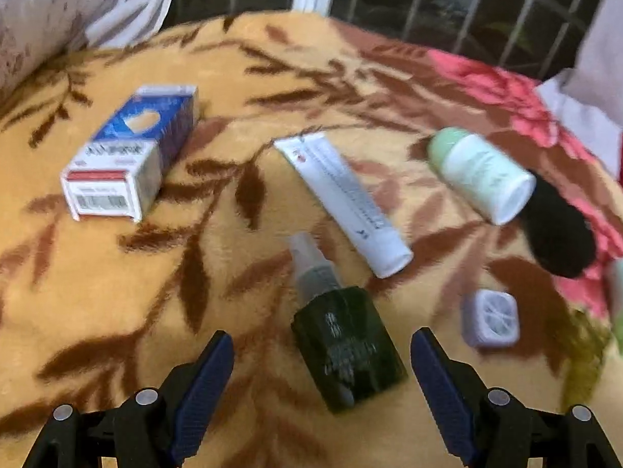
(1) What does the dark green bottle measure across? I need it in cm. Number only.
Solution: 3.7
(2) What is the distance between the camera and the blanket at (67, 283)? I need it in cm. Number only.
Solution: 12.3
